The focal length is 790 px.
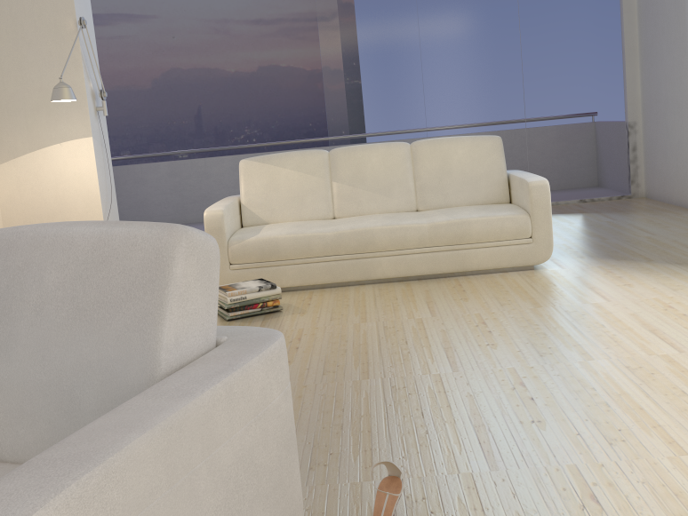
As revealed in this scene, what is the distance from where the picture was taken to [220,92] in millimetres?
13146

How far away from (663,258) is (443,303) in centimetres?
159

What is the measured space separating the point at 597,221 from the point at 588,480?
4825 mm

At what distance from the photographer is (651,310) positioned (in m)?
3.77

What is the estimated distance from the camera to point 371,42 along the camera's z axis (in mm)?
7773

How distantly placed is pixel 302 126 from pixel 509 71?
22.6 feet

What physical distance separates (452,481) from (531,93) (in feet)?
20.5

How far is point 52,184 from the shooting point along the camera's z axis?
5.46 m

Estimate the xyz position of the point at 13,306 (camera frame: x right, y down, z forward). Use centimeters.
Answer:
(-69, 10, 166)

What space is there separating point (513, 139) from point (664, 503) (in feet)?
20.5

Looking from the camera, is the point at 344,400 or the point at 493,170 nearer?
the point at 344,400

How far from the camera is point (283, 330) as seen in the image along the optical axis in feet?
13.3

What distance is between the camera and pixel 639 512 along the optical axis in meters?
1.97

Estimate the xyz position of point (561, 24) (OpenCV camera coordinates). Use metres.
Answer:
(2.15, -2.31, 7.71)

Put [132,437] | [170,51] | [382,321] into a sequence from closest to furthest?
[132,437]
[382,321]
[170,51]

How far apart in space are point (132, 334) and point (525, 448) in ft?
4.42

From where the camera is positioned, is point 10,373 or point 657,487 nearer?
point 10,373

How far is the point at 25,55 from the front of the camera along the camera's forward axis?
5311 millimetres

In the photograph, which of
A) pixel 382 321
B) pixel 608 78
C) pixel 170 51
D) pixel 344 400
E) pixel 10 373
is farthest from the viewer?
pixel 170 51

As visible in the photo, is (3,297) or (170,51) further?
(170,51)

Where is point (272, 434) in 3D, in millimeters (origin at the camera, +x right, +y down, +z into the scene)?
(-146, 360, 1623)

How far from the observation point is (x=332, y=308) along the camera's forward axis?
4.43 m

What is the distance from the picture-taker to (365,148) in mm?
5488
